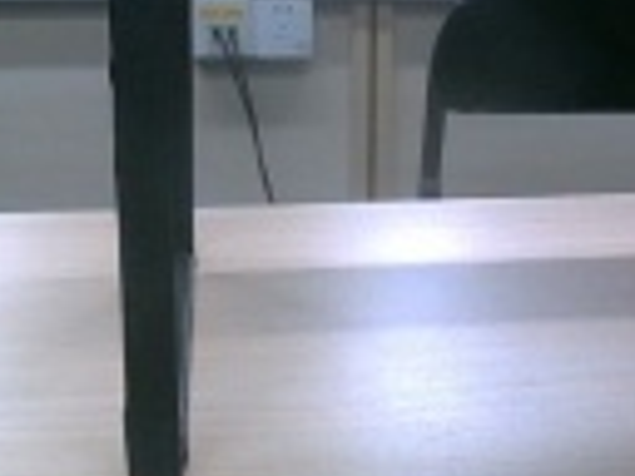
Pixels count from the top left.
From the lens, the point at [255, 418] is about 30.4 centimetres away.
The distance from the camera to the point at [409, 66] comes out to 156.3 centimetres.
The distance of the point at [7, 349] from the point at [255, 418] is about 10.4 centimetres.
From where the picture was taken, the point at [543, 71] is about 98.6 centimetres away.
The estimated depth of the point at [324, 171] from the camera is 158.1 centimetres.
